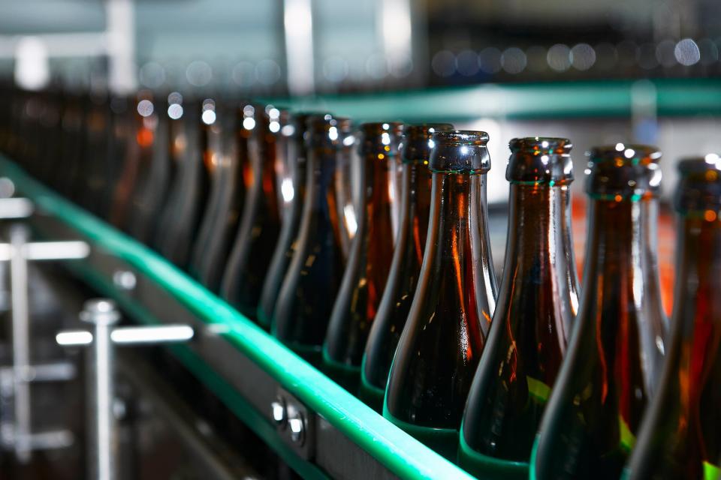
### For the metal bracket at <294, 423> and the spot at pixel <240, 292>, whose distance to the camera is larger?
spot at pixel <240, 292>

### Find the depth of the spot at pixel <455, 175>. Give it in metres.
0.650

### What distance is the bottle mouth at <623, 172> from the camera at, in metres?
0.555

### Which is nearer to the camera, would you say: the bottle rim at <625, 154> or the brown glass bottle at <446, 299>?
bottle rim

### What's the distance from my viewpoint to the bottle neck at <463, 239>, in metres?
0.674

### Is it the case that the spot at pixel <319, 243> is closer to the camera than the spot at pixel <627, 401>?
No.

